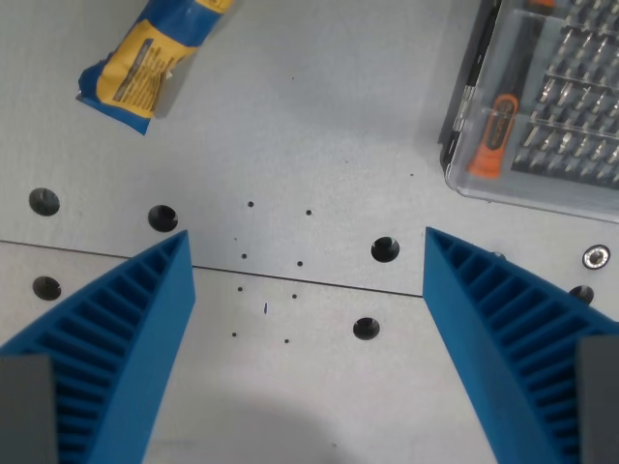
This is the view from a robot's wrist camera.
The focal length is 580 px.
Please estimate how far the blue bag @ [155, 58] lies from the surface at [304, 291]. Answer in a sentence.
The distance from the blue bag @ [155, 58] to the surface at [304, 291] is 6.9 in.

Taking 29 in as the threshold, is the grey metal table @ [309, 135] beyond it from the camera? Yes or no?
No

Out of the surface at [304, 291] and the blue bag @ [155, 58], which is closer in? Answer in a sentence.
Weighing the surface at [304, 291] against the blue bag @ [155, 58] for camera distance, the nearer is the blue bag @ [155, 58].

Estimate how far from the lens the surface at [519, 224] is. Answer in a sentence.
Along the camera's viewing axis, the surface at [519, 224] is 14.7 in out.

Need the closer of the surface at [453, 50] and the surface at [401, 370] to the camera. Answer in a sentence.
The nearer to the camera, of the surface at [453, 50] and the surface at [401, 370], is the surface at [453, 50].

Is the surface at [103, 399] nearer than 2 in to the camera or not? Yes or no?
No

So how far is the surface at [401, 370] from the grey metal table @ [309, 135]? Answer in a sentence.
The grey metal table @ [309, 135] lies at a distance from the surface at [401, 370] of about 7.3 in.

